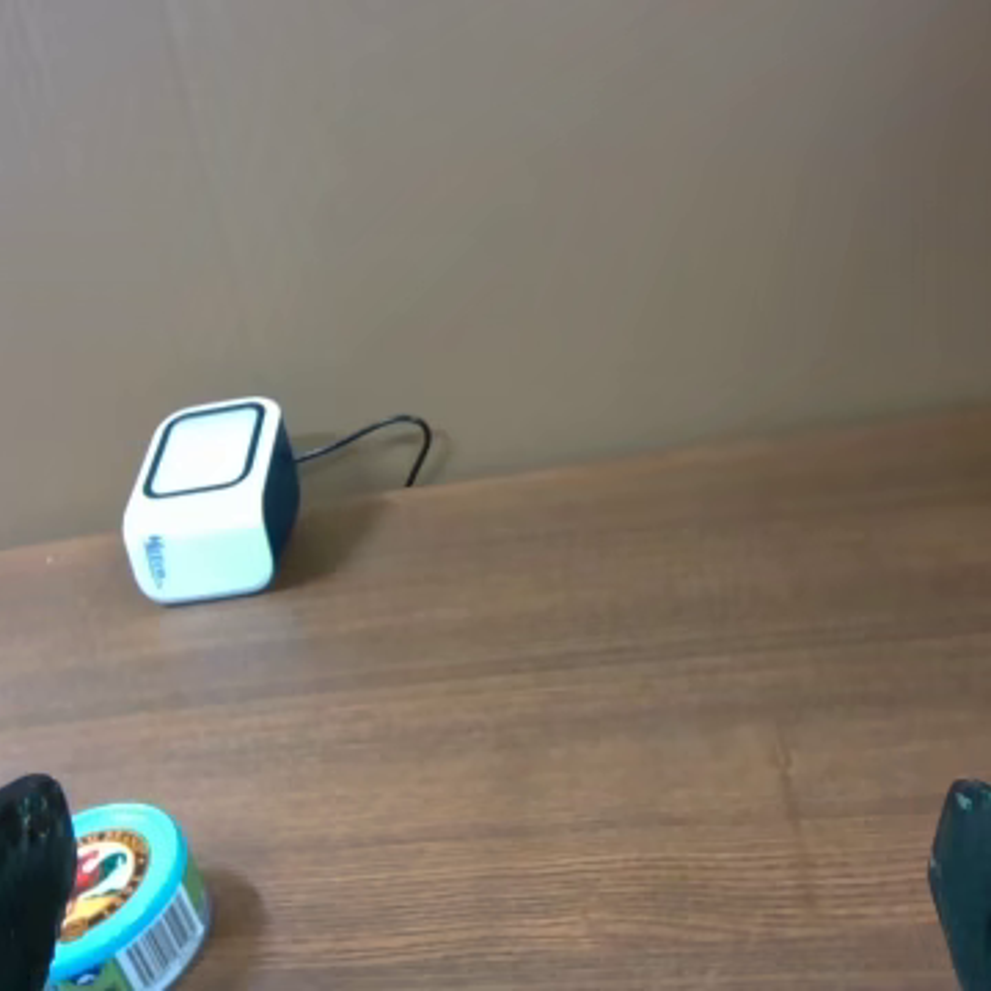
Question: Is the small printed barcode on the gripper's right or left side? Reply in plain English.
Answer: Left for the small printed barcode.

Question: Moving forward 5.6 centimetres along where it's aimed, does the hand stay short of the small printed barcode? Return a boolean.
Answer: true

